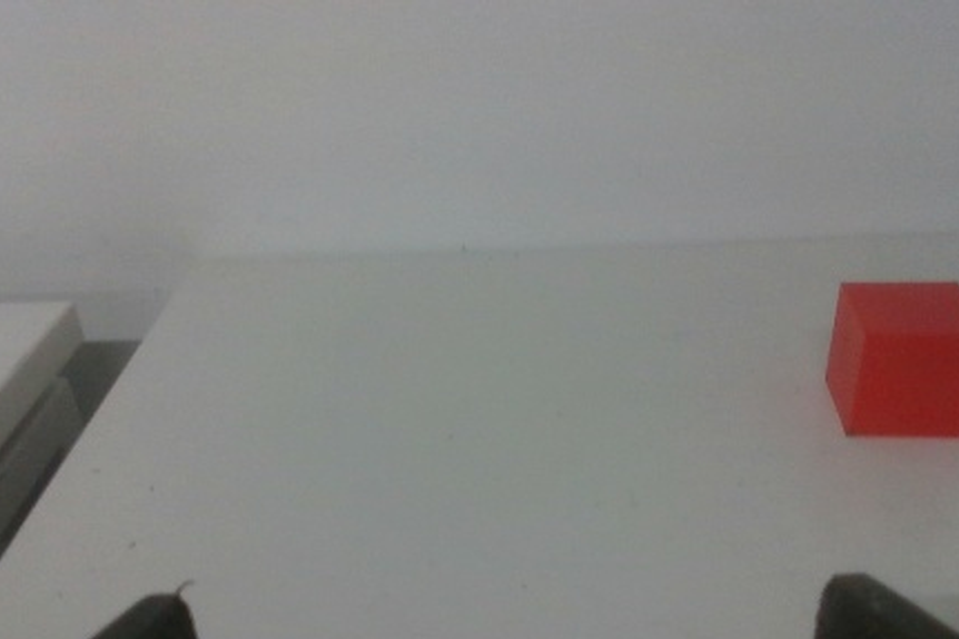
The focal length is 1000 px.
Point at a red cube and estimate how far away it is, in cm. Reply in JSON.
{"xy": [911, 341], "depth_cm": 41.0}
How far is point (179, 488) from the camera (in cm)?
43.2
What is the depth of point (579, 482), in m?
0.421
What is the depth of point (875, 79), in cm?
57.5
